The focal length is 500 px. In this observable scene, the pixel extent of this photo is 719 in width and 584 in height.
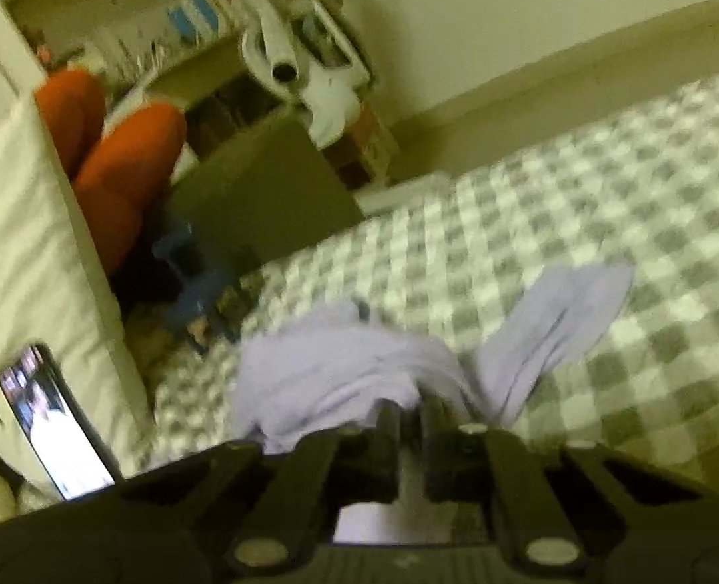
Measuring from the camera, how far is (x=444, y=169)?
1463 millimetres

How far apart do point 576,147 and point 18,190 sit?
459 mm

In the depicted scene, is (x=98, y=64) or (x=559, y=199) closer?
(x=559, y=199)

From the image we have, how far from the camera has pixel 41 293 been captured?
367 millimetres

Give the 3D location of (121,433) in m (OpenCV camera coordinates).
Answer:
(-0.203, 0.118, 0.376)

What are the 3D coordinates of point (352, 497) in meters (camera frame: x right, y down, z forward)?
(-0.002, 0.037, 0.085)

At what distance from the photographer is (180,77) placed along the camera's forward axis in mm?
963

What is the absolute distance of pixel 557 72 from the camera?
5.040 ft

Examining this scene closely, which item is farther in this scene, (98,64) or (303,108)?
(98,64)

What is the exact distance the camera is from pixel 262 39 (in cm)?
91.0

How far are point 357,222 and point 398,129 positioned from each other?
133.3 cm

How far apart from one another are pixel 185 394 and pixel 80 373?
0.096m

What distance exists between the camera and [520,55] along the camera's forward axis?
154.4 cm

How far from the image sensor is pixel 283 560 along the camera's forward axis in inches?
2.18

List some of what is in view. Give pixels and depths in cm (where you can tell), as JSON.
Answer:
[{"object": "lilac garment", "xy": [346, 374]}, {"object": "white office chair", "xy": [286, 21], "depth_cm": 81.8}]

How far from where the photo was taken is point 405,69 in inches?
67.00

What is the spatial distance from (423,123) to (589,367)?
69.41 inches

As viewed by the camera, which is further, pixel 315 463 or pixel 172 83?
pixel 172 83
